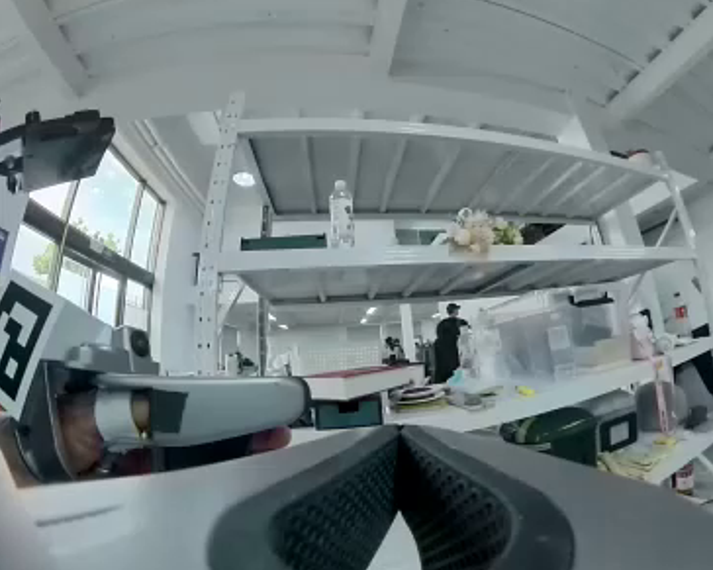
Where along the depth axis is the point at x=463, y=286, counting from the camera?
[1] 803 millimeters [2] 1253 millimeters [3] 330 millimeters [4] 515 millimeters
[2] 1253 millimeters

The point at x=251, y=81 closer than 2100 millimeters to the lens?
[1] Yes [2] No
[1] Yes

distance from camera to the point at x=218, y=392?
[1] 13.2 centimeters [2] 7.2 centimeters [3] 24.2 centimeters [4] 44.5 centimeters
[1] 13.2 centimeters

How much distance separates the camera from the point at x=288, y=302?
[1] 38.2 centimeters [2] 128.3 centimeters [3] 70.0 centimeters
[2] 128.3 centimeters

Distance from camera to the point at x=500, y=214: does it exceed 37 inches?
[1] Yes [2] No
[1] Yes

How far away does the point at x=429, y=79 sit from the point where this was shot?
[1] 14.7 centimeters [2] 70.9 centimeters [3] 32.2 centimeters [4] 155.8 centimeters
[4] 155.8 centimeters

